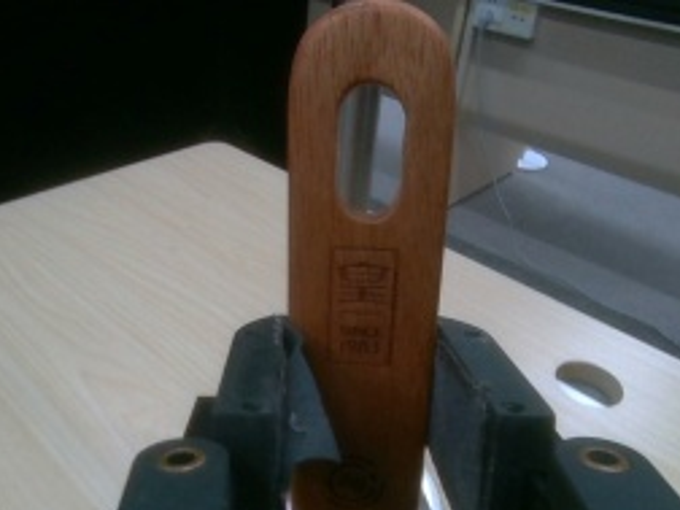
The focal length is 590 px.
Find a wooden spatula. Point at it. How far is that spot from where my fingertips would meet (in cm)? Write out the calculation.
Where the fingertips would meet: at (347, 357), depth ≈ 11.2 cm
Wooden spatula: at (362, 255), depth ≈ 8.9 cm
Forward = object depth - fingertip depth = 8.9 - 11.2 = -2.3 cm
Right of the fingertips ≈ 0.1 cm
Down from the fingertips ≈ -1.7 cm
Straight-line distance = sqrt(forward^2 + right^2 + down^2) = sqrt((-2.3)^2 + 0.1^2 + (-1.7)^2) = 2.9 cm
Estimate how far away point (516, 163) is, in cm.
166.1
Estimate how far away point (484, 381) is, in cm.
8.1
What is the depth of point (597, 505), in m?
0.062
